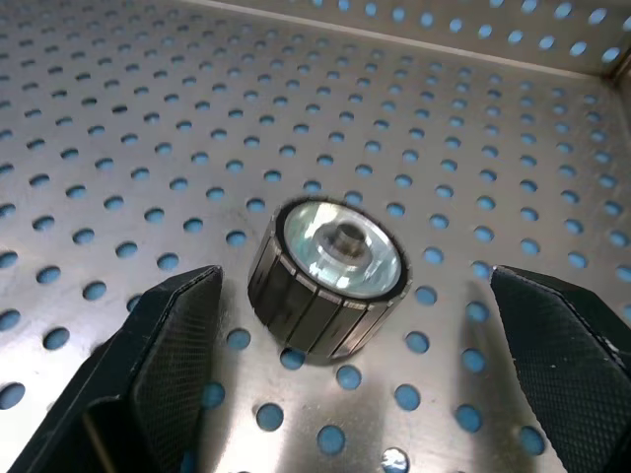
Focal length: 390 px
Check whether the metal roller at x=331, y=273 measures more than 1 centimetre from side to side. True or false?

true

